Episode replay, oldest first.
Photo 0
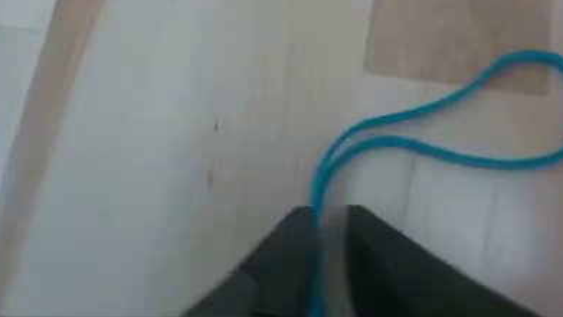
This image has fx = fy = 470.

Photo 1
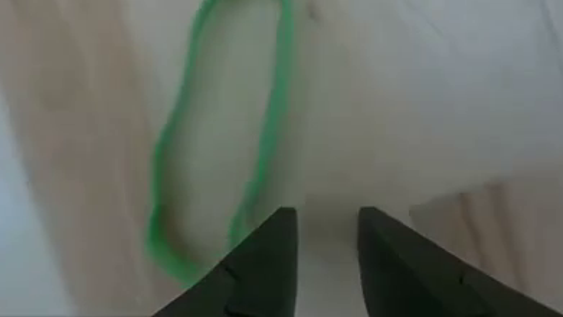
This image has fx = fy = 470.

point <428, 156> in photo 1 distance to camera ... 0.114 m.
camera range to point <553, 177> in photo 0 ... 0.109 m.
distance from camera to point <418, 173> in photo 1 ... 0.114 m.
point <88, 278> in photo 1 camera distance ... 0.128 m.
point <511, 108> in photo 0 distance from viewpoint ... 0.112 m.
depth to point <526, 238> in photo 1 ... 0.112 m.
